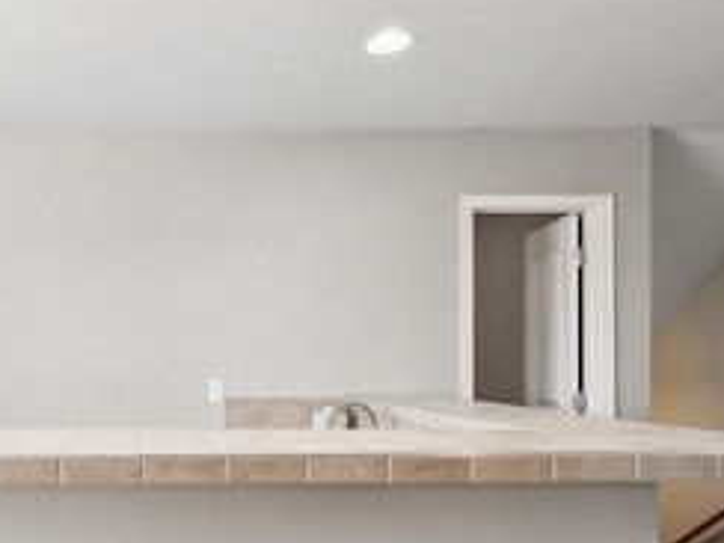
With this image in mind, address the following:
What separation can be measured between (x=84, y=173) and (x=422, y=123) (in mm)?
1545

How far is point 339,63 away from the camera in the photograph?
2.96 metres

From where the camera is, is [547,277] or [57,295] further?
[547,277]

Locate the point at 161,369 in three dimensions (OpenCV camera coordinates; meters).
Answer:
(-0.94, 0.45, 3.50)

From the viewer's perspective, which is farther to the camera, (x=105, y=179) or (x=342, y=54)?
(x=105, y=179)

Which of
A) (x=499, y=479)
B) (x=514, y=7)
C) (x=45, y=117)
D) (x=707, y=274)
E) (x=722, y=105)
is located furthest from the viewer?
(x=707, y=274)

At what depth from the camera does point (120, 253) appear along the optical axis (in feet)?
11.5

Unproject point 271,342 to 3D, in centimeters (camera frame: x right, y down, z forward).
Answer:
(-44, 34, 364)

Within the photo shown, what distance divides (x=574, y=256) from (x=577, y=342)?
1.34ft

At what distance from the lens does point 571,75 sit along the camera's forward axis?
131 inches

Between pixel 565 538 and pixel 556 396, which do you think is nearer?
pixel 565 538

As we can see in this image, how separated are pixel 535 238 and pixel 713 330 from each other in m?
1.26

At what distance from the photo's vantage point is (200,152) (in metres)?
3.66

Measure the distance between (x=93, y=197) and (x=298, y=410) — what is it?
1381 mm

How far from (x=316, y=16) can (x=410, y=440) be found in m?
1.50

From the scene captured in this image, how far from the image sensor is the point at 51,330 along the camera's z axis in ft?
11.1

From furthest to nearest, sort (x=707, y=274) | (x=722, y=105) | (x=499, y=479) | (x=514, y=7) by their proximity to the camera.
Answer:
(x=707, y=274)
(x=722, y=105)
(x=514, y=7)
(x=499, y=479)

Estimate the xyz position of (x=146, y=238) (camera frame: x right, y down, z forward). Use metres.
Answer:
(-1.01, -0.15, 3.55)

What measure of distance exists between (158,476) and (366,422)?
7.23 ft

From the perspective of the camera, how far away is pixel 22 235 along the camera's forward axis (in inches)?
134

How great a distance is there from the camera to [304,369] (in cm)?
366

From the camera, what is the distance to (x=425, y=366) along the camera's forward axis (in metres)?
3.80

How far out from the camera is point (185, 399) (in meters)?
3.51
